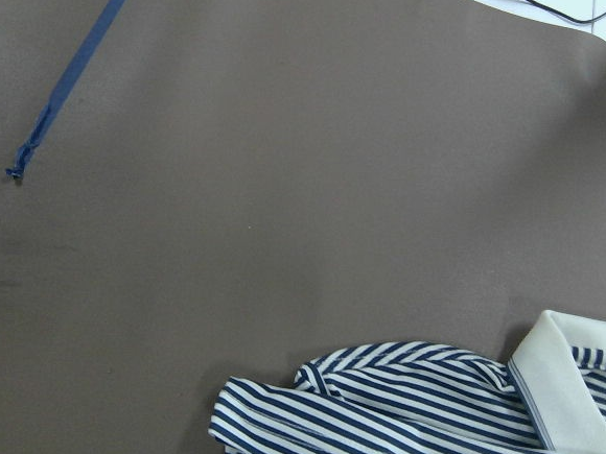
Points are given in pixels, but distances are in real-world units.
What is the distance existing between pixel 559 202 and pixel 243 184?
208 mm

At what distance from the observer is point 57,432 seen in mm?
235

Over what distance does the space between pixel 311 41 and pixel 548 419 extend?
10.96 inches

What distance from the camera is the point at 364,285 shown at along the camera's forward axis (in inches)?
11.12

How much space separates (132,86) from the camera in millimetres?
311

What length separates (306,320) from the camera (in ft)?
0.888

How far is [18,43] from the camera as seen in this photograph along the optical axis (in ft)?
1.023

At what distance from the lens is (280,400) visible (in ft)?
0.811

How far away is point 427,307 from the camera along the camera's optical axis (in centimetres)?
28.3

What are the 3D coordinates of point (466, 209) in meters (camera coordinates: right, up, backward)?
(0.104, 0.011, -0.310)

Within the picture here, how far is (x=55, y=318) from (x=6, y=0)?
0.220m

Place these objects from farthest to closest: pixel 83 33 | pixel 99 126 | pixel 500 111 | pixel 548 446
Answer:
pixel 500 111 → pixel 83 33 → pixel 99 126 → pixel 548 446

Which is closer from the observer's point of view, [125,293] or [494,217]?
[125,293]

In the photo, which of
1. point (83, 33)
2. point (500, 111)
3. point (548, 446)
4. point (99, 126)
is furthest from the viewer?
point (500, 111)

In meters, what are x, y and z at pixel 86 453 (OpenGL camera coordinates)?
(-0.105, -0.109, -0.233)

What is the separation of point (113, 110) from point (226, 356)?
0.167m

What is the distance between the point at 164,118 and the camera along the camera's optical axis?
0.306m

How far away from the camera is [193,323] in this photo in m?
0.262

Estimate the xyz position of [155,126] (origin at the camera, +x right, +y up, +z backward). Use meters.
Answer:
(-0.091, 0.062, -0.303)

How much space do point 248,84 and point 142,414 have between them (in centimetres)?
21.0

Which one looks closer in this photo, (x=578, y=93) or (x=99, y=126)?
(x=99, y=126)

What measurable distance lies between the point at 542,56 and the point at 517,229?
14.9 cm

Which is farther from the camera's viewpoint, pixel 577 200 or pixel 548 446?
pixel 577 200
